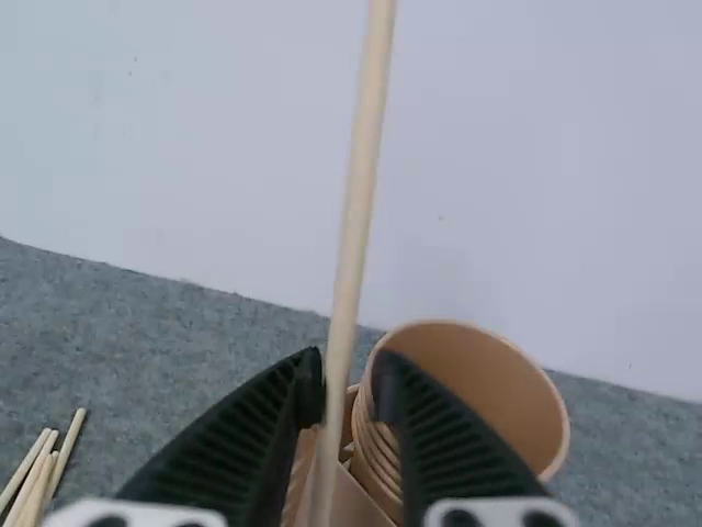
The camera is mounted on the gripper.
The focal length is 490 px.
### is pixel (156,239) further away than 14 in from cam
Yes.

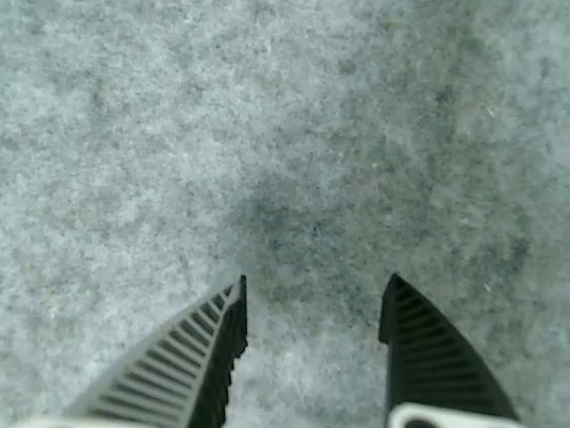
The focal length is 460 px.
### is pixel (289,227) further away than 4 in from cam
Yes.

